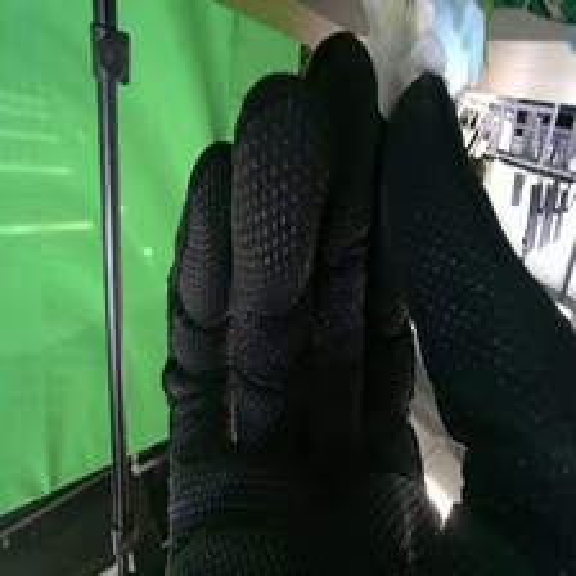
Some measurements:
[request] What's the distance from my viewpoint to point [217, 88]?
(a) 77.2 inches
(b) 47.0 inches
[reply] (b) 47.0 inches
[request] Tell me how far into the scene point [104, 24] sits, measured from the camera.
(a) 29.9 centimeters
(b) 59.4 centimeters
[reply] (a) 29.9 centimeters
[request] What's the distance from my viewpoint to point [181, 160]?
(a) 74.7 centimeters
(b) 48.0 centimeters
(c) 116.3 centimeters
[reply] (c) 116.3 centimeters
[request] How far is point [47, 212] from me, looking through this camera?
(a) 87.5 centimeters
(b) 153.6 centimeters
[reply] (a) 87.5 centimeters
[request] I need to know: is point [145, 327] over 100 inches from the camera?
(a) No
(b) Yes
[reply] (a) No
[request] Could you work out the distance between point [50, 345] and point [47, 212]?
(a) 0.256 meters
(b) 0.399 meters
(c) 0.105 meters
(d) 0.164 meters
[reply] (a) 0.256 meters
